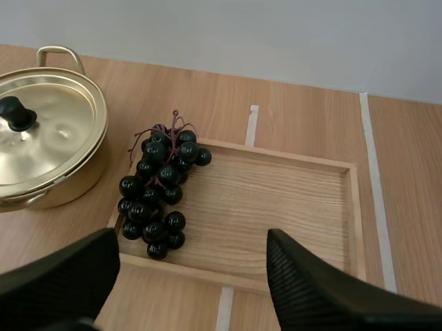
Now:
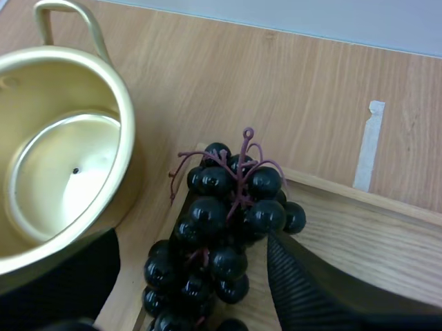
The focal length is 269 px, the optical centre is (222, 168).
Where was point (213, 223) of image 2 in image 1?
[159, 153]
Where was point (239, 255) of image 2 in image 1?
[175, 169]
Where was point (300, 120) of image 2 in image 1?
[210, 117]
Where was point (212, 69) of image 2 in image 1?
[152, 92]
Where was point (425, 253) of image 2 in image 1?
[283, 176]
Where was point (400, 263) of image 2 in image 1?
[270, 183]
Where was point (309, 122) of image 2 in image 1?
[215, 118]
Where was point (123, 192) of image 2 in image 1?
[98, 158]
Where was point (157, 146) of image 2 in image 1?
[117, 139]
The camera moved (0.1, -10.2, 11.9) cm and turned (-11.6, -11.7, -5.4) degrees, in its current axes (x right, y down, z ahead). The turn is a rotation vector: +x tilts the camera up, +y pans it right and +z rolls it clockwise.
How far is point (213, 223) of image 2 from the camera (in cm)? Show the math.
Match in image 1: (159, 153)
Lens distortion: small
Without the rotation = (159, 153) rotated by (11.6, 11.7, 5.4) degrees = (218, 95)
Shift in y = 95 − 223 = -128 px
Pixels from centre = 95 − 168 = -73 px
Depth = (focal length × move down − pixels from centre × move ahead) / shift = (269 × (-10.2) − (-73) × 11.9) / (-128) = (-2743.8 − (-868.7)) / (-128) = -1875.1 / (-128) = 14.6 cm
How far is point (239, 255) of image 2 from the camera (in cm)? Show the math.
Match in image 1: (175, 169)
Lens distortion: small
Without the rotation = (175, 169) rotated by (11.6, 11.7, 5.4) degrees = (233, 112)
Shift in y = 112 − 255 = -143 px
Pixels from centre = 112 − 168 = -56 px
Depth = (focal length × move down − pixels from centre × move ahead) / shift = (269 × (-10.2) − (-56) × 11.9) / (-143) = (-2743.8 − (-666.4)) / (-143) = -2077.4 / (-143) = 14.5 cm
